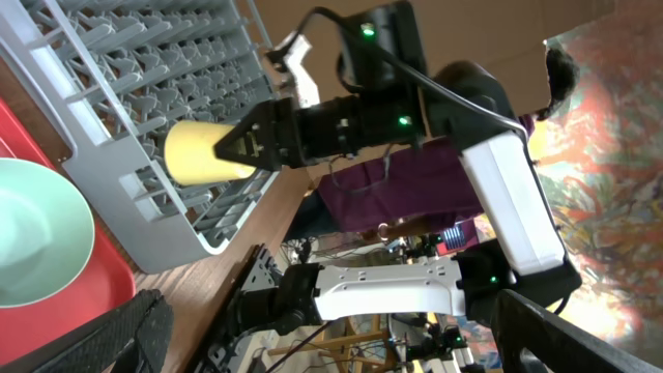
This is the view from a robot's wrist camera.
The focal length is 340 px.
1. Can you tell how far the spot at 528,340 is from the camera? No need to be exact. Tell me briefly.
From the lens, the spot at 528,340 is about 0.08 metres away.
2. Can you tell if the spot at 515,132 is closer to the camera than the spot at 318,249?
yes
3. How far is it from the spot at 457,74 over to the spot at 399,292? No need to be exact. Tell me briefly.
From the spot at 457,74 to the spot at 399,292 it is 0.28 metres.
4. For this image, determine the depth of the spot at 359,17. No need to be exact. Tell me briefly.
The depth of the spot at 359,17 is 0.28 metres.
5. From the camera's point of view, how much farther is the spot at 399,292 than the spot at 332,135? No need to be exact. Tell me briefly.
With the spot at 332,135 set to zero depth, the spot at 399,292 sits at 0.11 metres.
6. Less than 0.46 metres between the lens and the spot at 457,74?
yes
